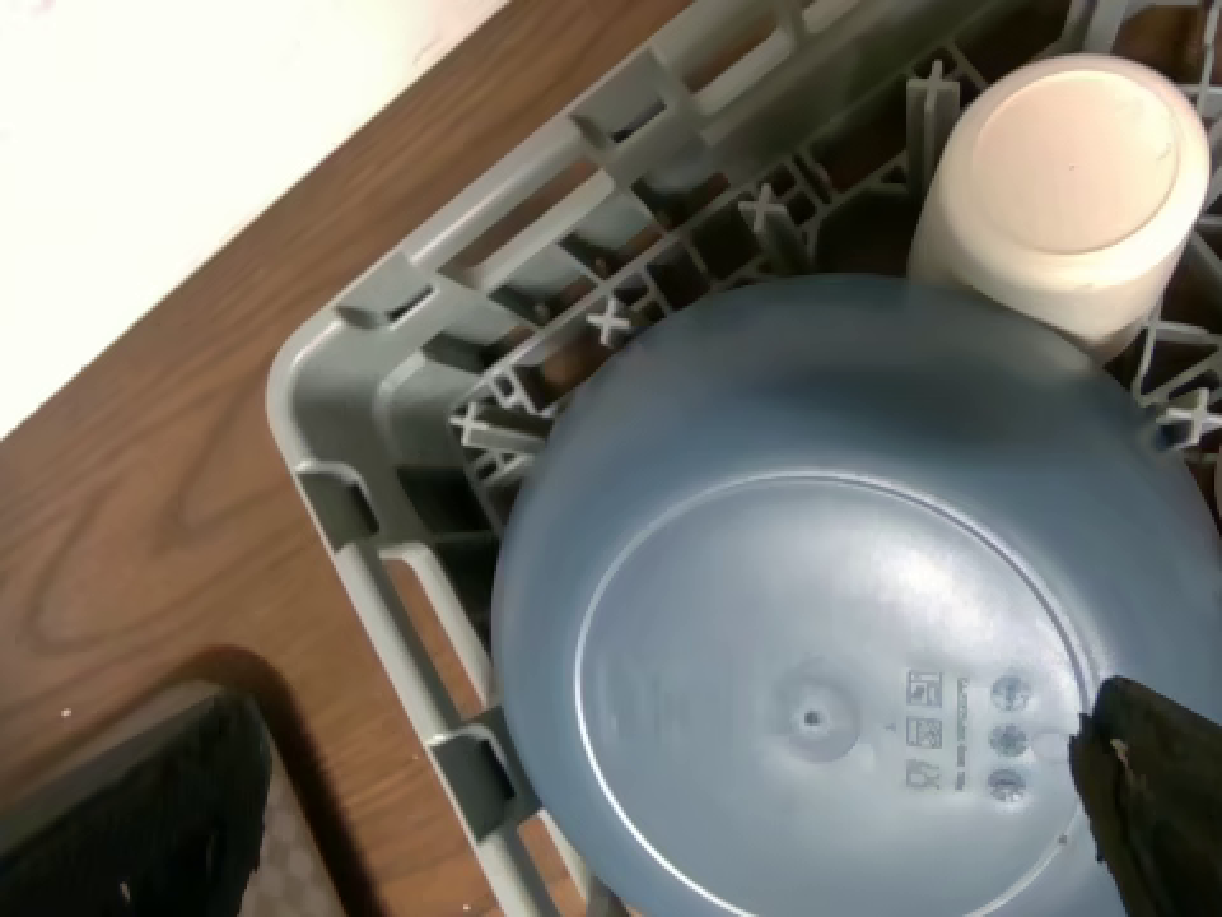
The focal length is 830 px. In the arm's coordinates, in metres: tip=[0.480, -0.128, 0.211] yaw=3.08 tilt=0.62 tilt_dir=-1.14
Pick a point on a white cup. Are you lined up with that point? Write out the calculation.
White cup: at (1065, 199)
Going straight down, the gripper lands at: (794, 657)
Error right in the image ~ 0.060 m
Error up in the image ~ 0.102 m
Image right, in the arm's axes = (cos(yaw), sin(yaw)) = (cos(3.08), sin(3.08)) = (-0.998, 0.062)
Image up, in the arm's axes = (-sin(yaw), cos(yaw)) = (-0.062, -0.998)
Move = error right * image right + error up * image up = 0.060 * (-0.998, 0.062) + 0.102 * (-0.062, -0.998) = (-0.066, -0.098) m
New position = tip + move = (0.480, -0.128) + (-0.066, -0.098) = (0.414, -0.226) m
Length of the move = sqrt((-0.066)**2 + (-0.098)**2) = 0.118 m
Lined up (within 0.02 m)? 0.118 >= 0.02, so no
